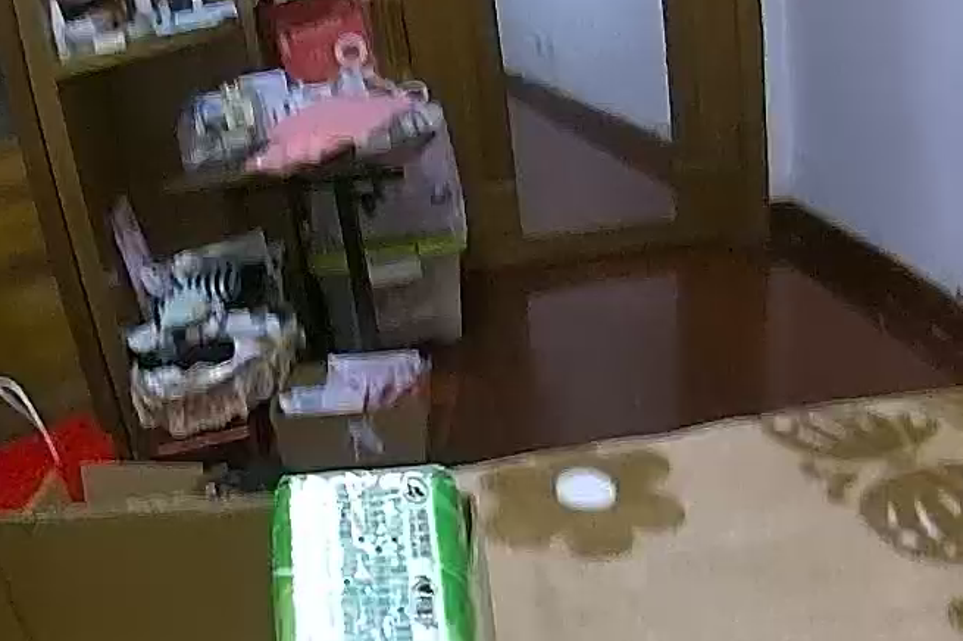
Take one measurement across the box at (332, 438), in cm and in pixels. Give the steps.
Real size: about 23.5 cm
Edges: (278, 450), (428, 418)
Apparent size = sqrt((428 - 278)^2 + (450 - 418)^2) = 153 px
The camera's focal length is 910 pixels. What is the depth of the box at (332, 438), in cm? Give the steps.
Distance from the camera = focal length * real size / apparent size = 910 * 23.5 / 153 = 139.8 cm
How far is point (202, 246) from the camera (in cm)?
163.5
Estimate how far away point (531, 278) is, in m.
2.098
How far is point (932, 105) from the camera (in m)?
1.407
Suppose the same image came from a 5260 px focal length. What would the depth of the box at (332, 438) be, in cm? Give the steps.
Distance from the camera = focal length * real size / apparent size = 5260 * 23.5 / 153 = 807.9 cm
